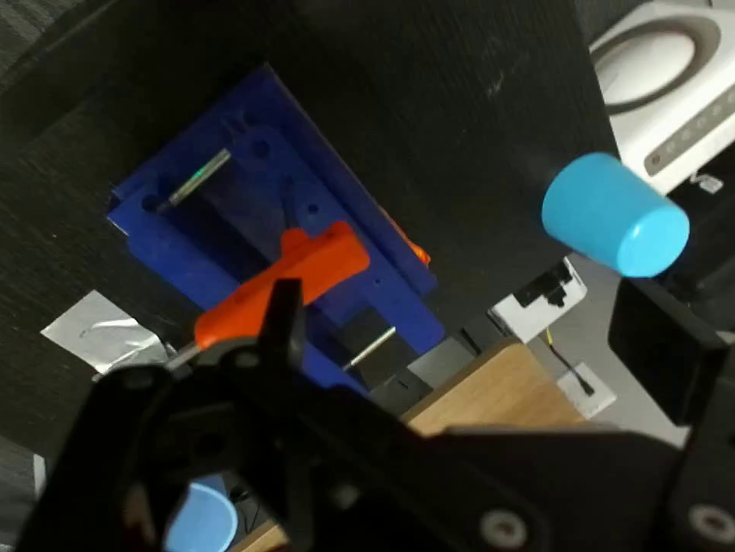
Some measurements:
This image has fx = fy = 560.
Input: Looking at this photo, what's the depth of the surface at <353, 427>?
Output: About 8.3 cm
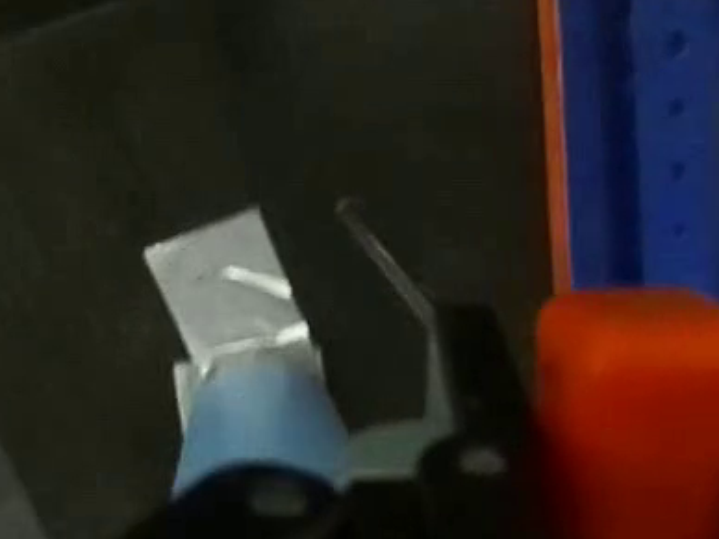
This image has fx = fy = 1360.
Input: Looking at this photo, what's the depth of the surface at <401, 202>?
Output: About 49.1 cm
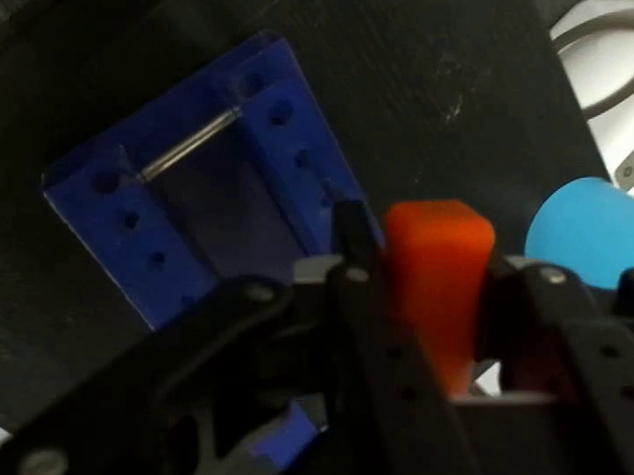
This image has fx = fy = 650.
Input: Looking at this photo, what's the depth of the surface at <275, 88>?
Output: About 21.4 cm
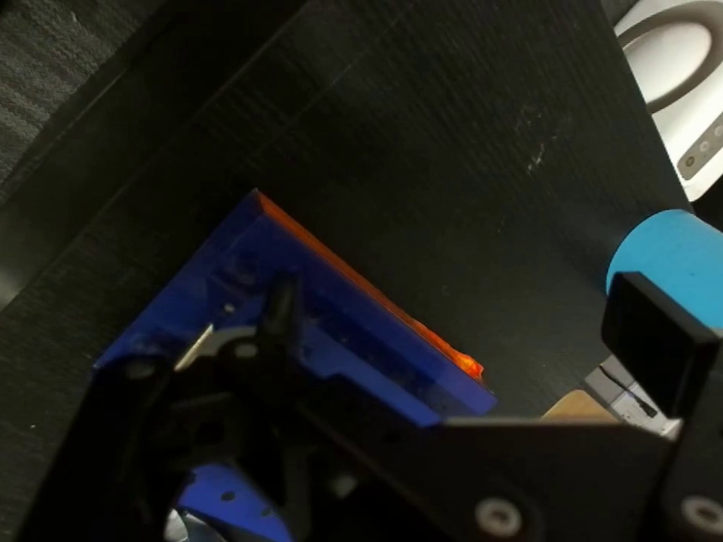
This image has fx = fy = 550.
Input: Looking at this photo, what's the depth of the surface at <675, 388>?
Output: About 12.2 cm
